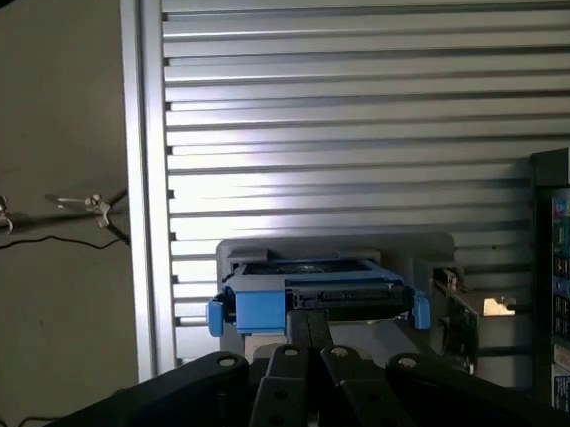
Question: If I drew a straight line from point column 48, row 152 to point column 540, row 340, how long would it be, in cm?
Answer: 136.9 cm

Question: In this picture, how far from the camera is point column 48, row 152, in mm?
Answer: 1243 mm

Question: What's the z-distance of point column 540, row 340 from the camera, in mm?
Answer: 359 mm

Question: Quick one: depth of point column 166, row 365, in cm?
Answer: 36.6 cm

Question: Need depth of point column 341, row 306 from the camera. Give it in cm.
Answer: 20.8 cm

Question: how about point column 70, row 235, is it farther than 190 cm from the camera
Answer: no

